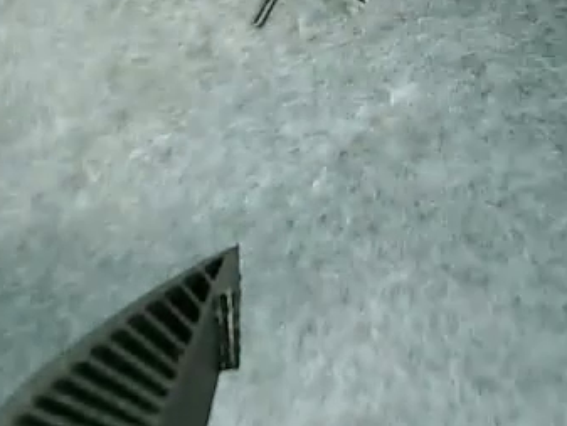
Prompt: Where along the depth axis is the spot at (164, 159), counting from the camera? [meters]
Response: It's 0.266 meters away.

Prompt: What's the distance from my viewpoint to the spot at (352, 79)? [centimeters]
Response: I'd estimate 25.5 centimeters.

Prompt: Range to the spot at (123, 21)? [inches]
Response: I'd say 11.0 inches.

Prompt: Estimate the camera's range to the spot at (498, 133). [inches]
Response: Depth: 9.5 inches.

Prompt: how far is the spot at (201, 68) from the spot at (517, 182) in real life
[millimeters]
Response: Roughly 115 millimeters in a straight line.

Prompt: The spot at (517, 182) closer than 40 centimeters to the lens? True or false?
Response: True

